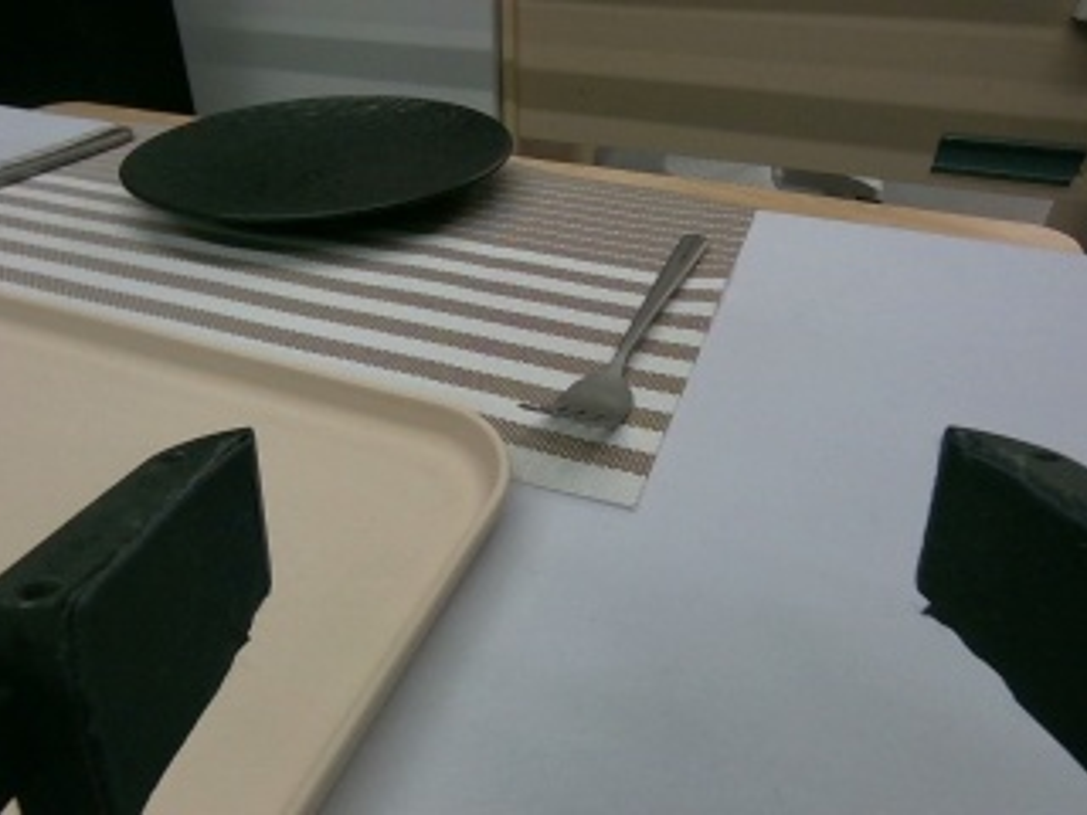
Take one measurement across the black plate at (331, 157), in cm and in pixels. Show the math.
Real size: about 20.0 cm
Edge pixels: (128, 186), (505, 132)
Apparent size = sqrt((505 - 128)^2 + (186 - 132)^2) = 381 px
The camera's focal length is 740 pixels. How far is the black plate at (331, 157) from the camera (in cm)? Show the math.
Depth = focal length * real size / apparent size = 740 * 20.0 / 381 = 38.8 cm
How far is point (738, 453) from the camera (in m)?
0.232
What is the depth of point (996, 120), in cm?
119.5
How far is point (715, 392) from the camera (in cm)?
25.8
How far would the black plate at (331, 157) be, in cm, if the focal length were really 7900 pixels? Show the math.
Depth = focal length * real size / apparent size = 7900 * 20.0 / 381 = 414.7 cm
